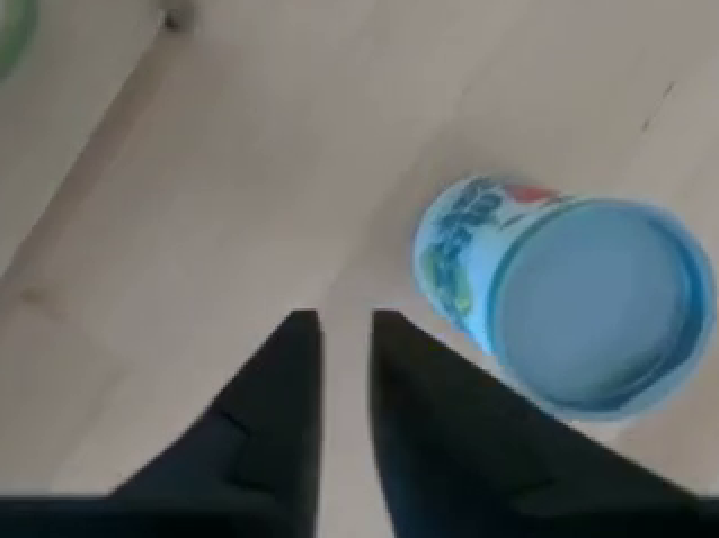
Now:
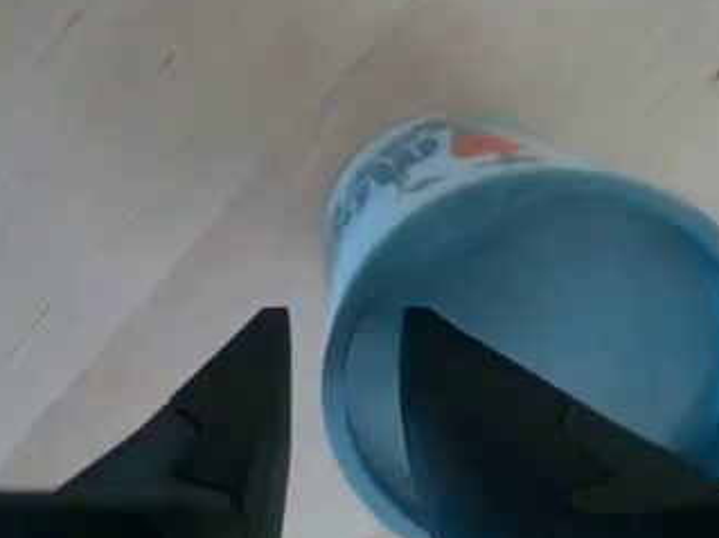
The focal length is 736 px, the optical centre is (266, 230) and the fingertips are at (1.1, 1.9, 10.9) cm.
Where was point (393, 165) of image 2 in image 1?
[475, 212]
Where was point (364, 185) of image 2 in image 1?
[458, 228]
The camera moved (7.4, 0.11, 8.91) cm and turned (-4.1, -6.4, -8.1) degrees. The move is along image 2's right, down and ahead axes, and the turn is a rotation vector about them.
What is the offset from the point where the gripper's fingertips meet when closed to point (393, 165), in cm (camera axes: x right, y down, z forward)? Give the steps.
In image 1: (475, 212)
Lens distortion: small
Corrected for the turn = (475, 212) rotated by (4.1, 6.4, 8.1) degrees = (572, 194)
Disparity in x = 572 - 393 = 179 px
Pixels from centre = 572 - 266 = 306 px
Depth = (focal length * move right - pixels from centre * move ahead) / disparity = (736 * 7.4 - 306 * 8.91) / 179 = (5446.4 - 2726.46) / 179 = 2719.94 / 179 = 15.2 cm
Right of the camera = (x - centre x) * depth / focal length = (393 - 266) * 15.2 / 736 = 2.6 cm
Down from the camera = (y - centre y) * depth / focal length = (165 - 230) * 15.2 / 736 = -1.3 cm
From the fingertips = (right, down, depth) - fingertips = (2.6, -1.3, 15.2) - (1.1, 1.9, 10.9) = (1.5, -3.2, 4.3) cm
Between the fingers? no
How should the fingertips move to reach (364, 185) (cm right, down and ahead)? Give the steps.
In image 1: (458, 228)
Lens distortion: small
Corrected for the turn = (458, 228) rotated by (4.1, 6.4, 8.1) degrees = (551, 208)
Disparity in x = 551 - 364 = 187 px
Pixels from centre = 551 - 266 = 285 px
Depth = (focal length * move right - pixels from centre * move ahead) / disparity = (736 * 7.4 - 285 * 8.91) / 187 = (5446.4 - 2539.35) / 187 = 2907.05 / 187 = 15.5 cm
Right of the camera = (x - centre x) * depth / focal length = (364 - 266) * 15.5 / 736 = 2.1 cm
Down from the camera = (y - centre y) * depth / focal length = (185 - 230) * 15.5 / 736 = -0.9 cm
From the fingertips = (right, down, depth) - fingertips = (2.1, -0.9, 15.5) - (1.1, 1.9, 10.9) = (1.0, -2.8, 4.6) cm
Between the fingers? no
